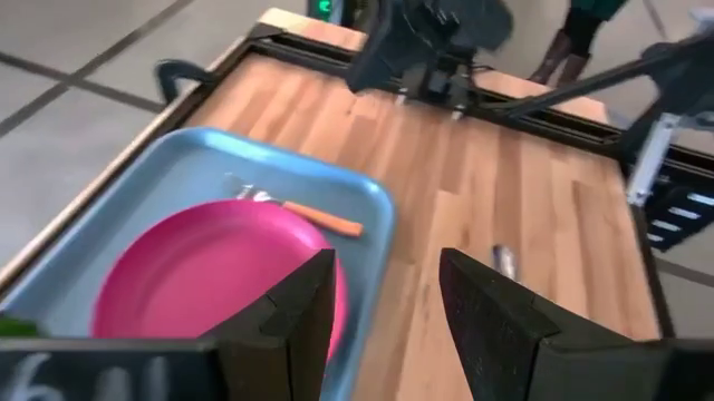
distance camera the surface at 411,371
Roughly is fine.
~16 in.
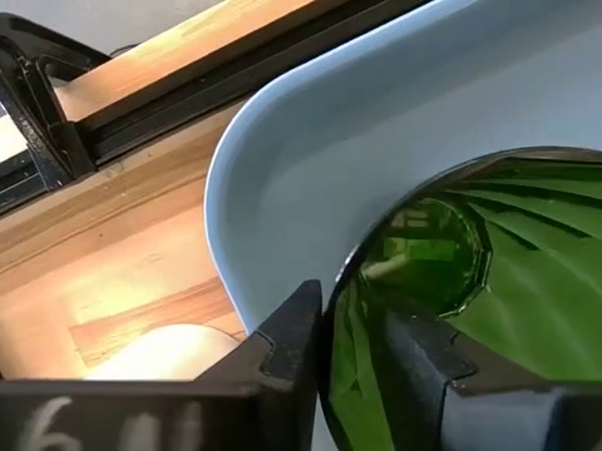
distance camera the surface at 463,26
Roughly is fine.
~7 in.
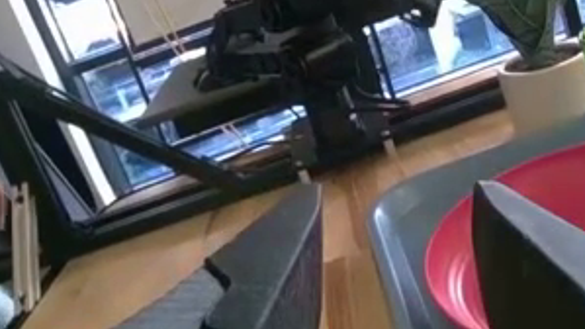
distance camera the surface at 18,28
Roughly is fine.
~141 in.
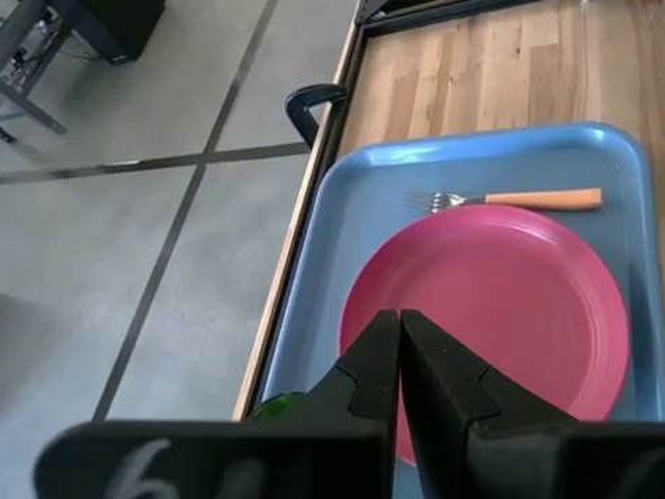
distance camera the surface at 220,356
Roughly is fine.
~64 in.
